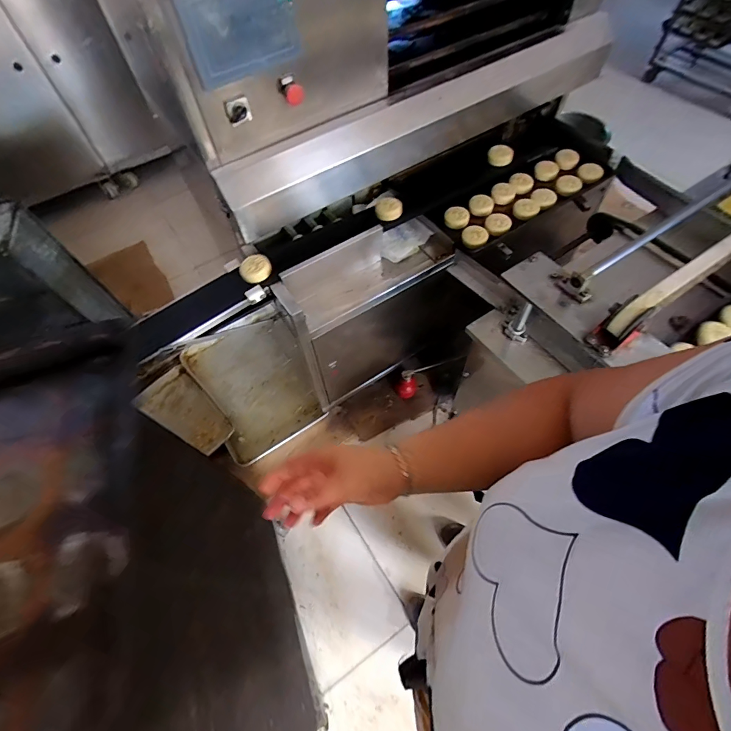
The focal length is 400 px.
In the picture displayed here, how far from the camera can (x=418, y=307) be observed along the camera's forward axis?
1591mm

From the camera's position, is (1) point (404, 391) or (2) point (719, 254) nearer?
(2) point (719, 254)

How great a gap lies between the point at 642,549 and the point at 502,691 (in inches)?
4.79

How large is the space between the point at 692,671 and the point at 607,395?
0.829 ft

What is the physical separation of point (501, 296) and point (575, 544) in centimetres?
86.3

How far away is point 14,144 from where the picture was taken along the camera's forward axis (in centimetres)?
190.3

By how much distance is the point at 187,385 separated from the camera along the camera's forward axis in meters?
1.609

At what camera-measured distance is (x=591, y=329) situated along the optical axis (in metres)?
0.738

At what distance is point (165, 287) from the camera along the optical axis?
6.495ft

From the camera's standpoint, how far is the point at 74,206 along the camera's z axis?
7.179 feet

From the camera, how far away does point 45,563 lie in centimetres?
35.3

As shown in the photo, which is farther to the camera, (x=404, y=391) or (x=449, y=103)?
(x=404, y=391)

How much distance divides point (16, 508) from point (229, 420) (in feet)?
3.809

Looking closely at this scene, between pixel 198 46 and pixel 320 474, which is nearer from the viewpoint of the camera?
pixel 320 474

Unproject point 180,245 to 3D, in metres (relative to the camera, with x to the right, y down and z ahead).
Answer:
(-0.950, -0.613, 2.052)

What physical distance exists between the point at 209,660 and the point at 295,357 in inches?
45.36

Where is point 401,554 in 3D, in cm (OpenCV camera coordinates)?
(12.1, 62.9, 133.8)

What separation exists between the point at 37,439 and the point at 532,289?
800mm

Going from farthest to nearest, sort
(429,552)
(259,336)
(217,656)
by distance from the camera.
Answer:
(259,336)
(429,552)
(217,656)

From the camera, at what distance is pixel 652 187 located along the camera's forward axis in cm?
115.3

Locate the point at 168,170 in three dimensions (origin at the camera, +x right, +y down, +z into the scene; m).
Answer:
(-1.127, -1.117, 2.293)

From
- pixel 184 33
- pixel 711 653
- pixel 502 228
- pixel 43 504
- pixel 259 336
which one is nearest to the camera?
pixel 711 653

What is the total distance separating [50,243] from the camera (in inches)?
50.57
